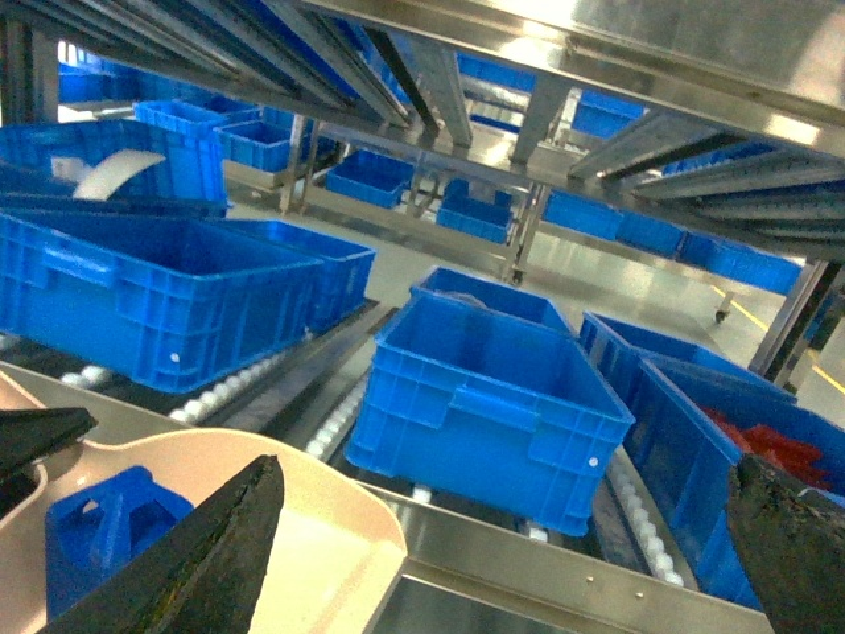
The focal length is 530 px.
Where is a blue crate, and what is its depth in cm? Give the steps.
Position in the image: (489, 408)
Edges: (371, 370), (615, 449)
Size in pixels = sqrt((615 - 371)^2 + (449 - 370)^2) = 256 px
Physical size ≈ 29.6 cm
Distance = focal length * physical size / size in pixels = 530 * 29.6 / 256 = 61.3 cm
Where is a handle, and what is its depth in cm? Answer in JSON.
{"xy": [101, 274], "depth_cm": 64.1}
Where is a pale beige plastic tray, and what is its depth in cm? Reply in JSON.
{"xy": [338, 547], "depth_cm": 31.8}
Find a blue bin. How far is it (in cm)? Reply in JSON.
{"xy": [77, 540], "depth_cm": 20.9}
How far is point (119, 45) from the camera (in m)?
1.275
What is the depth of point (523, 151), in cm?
111.9
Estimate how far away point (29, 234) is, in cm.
66.3
